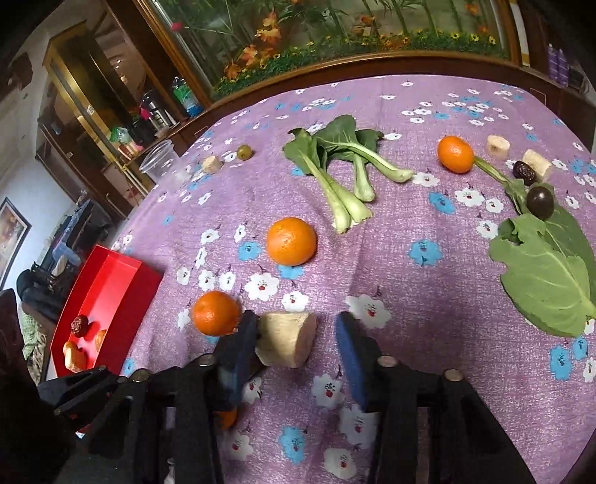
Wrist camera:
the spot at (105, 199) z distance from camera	2589 millimeters
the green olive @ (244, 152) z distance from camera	320 millimeters
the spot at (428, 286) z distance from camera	123 millimeters
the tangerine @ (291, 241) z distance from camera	154 millimeters
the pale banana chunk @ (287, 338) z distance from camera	110 millimeters
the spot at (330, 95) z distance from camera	396 millimeters
